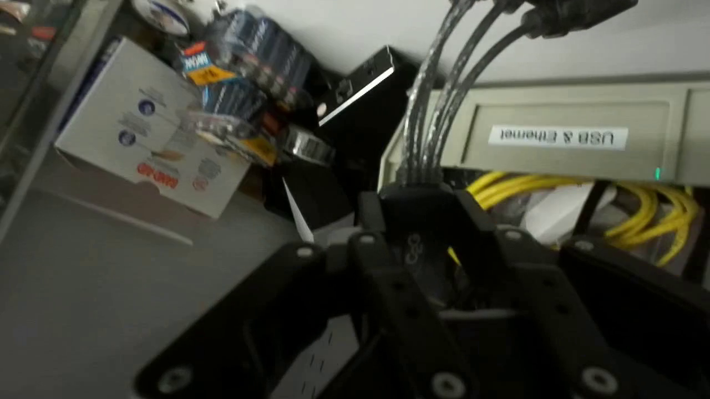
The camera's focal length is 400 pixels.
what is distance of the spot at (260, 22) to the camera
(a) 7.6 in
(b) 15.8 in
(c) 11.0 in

b

